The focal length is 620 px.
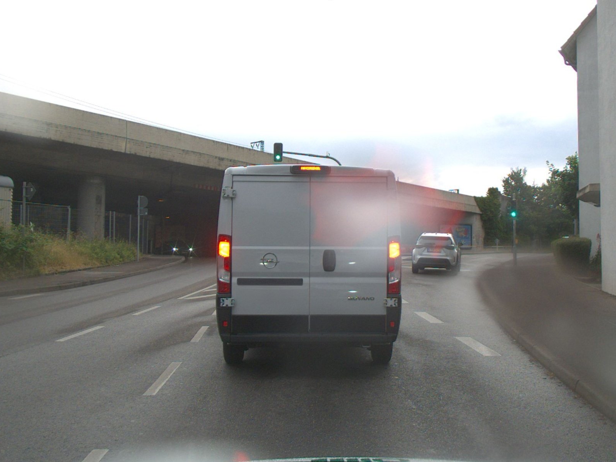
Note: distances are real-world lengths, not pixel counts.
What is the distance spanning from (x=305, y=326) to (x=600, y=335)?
464cm

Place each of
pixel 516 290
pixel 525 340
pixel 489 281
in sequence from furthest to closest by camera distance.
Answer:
1. pixel 489 281
2. pixel 516 290
3. pixel 525 340

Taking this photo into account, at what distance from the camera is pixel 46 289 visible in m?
17.3

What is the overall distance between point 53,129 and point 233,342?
28487mm

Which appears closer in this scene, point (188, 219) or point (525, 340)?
point (525, 340)

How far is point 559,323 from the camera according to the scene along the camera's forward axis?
992cm

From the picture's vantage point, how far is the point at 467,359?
299 inches

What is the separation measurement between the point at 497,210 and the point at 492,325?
65257 millimetres

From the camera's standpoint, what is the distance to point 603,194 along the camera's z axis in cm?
1502

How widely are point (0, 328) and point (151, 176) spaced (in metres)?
30.0

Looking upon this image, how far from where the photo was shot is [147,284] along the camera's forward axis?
19.3 meters

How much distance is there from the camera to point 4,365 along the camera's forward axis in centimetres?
735

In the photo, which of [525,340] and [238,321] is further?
[525,340]

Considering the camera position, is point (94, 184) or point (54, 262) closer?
point (54, 262)

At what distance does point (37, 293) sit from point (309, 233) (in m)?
12.6

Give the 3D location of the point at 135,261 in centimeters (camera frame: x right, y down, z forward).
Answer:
(-849, 145, 3087)

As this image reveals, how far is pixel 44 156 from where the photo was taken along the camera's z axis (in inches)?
1339

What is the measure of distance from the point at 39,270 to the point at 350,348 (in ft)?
54.1

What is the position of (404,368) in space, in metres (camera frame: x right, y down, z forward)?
(1.04, 1.41, 6.68)

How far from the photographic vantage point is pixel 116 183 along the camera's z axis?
4119 centimetres

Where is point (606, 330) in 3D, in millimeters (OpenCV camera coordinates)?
(4445, 1408, 9129)

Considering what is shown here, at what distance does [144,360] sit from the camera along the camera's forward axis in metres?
7.61

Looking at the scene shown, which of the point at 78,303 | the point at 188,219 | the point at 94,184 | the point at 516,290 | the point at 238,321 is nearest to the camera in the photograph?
the point at 238,321
